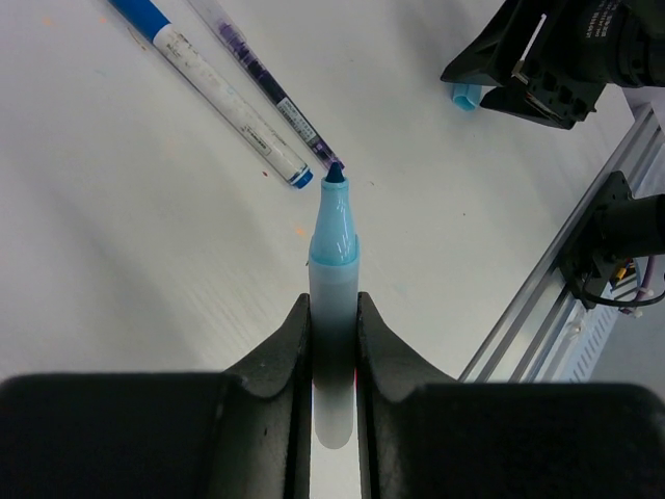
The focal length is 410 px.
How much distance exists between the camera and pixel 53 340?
0.593 ft

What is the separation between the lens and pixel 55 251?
0.610 feet

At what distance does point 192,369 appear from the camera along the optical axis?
0.211 metres

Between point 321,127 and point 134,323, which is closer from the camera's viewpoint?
point 134,323

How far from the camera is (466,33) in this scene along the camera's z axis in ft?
1.258

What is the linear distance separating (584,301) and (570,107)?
21.8 centimetres

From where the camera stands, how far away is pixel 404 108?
323mm

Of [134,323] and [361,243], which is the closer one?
[134,323]

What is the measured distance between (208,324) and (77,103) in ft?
0.421

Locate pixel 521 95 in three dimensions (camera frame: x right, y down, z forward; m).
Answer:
(0.130, -0.111, 0.288)

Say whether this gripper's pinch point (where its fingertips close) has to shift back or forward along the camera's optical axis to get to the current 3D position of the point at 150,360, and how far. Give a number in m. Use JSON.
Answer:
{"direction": "forward", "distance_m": 0.051}

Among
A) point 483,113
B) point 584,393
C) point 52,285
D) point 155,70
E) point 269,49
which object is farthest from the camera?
point 483,113

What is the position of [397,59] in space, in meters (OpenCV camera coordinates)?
(0.047, -0.154, 0.327)

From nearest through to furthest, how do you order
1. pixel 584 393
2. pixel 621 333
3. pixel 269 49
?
pixel 584 393 → pixel 269 49 → pixel 621 333

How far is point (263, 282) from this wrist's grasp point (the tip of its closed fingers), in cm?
9.9

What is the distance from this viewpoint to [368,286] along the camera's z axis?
279mm

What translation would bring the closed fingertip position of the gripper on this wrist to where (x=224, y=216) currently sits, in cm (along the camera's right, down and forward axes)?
(-6.3, -3.8, 8.2)

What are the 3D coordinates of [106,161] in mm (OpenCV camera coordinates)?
(-116, -45, 202)

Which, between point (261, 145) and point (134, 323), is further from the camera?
point (261, 145)

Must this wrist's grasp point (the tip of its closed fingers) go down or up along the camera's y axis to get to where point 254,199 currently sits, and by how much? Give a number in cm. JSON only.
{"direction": "up", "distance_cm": 5.0}

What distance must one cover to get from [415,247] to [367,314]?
18.8cm

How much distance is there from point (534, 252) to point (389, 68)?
0.222 m

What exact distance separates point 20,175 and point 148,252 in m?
0.063

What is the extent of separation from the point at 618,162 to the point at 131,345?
0.598 meters

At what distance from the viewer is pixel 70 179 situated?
19.3 centimetres

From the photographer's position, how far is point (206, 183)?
22.8cm

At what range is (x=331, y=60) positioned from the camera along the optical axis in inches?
11.41
